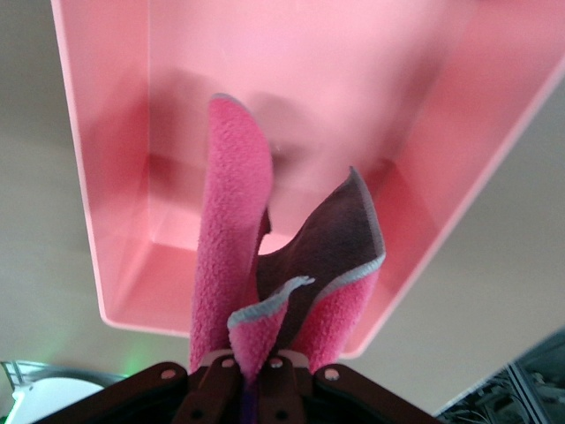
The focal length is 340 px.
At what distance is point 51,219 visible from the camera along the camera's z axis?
0.36m

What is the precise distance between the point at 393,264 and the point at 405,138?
0.11 metres

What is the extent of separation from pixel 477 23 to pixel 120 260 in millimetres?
336

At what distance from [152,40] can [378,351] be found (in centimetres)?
49.5

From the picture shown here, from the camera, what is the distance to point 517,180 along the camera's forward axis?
331 millimetres

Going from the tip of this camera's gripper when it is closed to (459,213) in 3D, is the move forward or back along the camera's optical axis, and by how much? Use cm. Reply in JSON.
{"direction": "forward", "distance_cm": 5.5}

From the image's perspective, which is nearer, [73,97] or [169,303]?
[73,97]

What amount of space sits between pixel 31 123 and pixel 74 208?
92 millimetres

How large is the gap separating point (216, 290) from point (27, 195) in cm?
29.4

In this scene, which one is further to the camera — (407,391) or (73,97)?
(407,391)

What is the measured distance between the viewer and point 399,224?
0.29 m

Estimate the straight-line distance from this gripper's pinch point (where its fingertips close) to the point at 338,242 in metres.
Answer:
0.07

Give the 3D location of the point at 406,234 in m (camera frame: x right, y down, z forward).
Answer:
(0.099, 0.017, 0.277)

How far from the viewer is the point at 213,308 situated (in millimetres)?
155

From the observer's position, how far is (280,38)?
25.3 centimetres

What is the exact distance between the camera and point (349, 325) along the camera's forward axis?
0.16 meters

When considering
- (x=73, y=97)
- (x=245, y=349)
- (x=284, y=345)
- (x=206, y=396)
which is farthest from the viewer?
(x=73, y=97)

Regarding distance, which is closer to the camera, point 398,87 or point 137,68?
point 137,68

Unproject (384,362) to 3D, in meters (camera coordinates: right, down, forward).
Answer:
(0.159, 0.238, 0.541)

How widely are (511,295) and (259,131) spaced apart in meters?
0.42

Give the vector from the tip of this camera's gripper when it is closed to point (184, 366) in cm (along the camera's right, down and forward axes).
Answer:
(-14.9, 18.4, 37.9)

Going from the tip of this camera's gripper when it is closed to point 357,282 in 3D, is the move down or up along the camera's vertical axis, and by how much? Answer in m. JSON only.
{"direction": "up", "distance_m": 0.027}

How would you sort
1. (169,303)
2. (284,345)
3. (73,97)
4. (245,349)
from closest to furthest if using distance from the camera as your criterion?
(245,349) → (284,345) → (73,97) → (169,303)

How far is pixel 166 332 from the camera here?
0.31 m

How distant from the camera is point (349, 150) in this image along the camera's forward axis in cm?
31.0

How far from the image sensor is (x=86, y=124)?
0.641ft

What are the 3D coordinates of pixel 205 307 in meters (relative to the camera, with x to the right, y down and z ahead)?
(-0.037, 0.043, 0.157)
